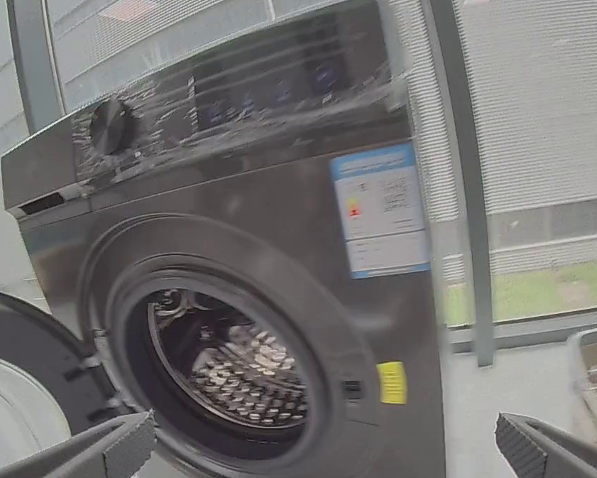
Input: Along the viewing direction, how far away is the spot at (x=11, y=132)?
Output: Depth: 142.0 cm.
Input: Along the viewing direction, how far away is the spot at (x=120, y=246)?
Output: Depth: 43.0 cm.
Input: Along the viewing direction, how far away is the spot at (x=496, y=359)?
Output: Depth: 100.0 cm.
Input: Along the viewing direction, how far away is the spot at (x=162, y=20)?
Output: Depth: 111.6 cm.
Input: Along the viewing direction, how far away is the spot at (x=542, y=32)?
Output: Depth: 79.6 cm.
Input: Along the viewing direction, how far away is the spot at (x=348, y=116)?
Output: Depth: 28.2 cm.
